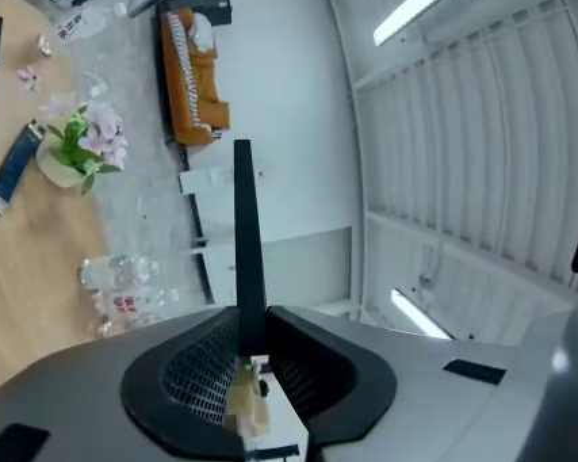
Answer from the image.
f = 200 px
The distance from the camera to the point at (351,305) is 12.8 feet.
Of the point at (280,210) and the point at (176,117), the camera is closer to the point at (176,117).
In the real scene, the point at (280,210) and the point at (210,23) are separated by 9.6 feet, point to point.
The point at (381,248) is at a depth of 10.3 feet.
